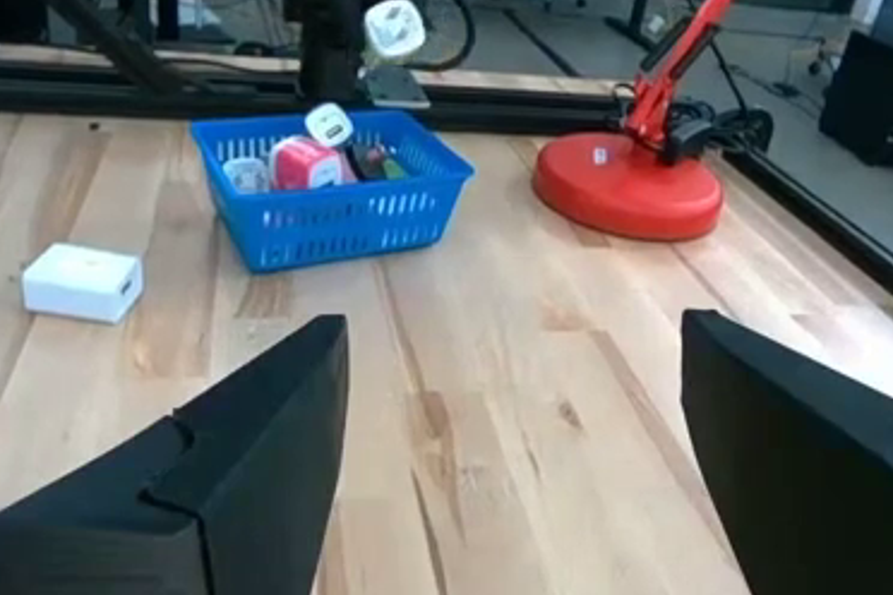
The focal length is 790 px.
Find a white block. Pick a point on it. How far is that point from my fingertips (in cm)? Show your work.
Where the fingertips would meet: pixel (530, 354), depth: about 10.9 cm
White block: pixel (80, 279), depth: about 39.2 cm
Ahead = object depth - fingertip depth = 39.2 - 10.9 = 28.3 cm
Right of the fingertips: about -19.8 cm
Down from the fingertips: about 1.1 cm
Total distance = sqrt(ahead^2 + right^2 + down^2) = sqrt(28.3^2 + (-19.8)^2 + 1.1^2) = 34.6 cm
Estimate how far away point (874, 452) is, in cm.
6.6
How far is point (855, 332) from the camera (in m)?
0.487
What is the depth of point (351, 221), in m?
0.463
